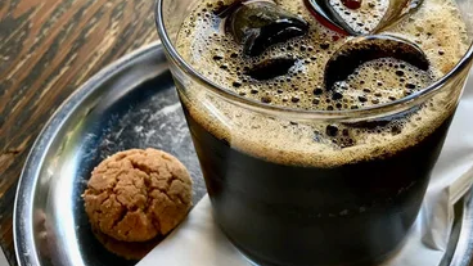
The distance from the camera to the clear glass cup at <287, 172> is 32.0 cm.
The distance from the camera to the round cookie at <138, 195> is 36.4 cm.
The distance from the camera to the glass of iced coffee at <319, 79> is 33.0 cm.
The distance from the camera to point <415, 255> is 36.1 cm.
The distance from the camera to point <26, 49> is 43.8 cm.
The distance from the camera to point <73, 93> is 41.3 cm.
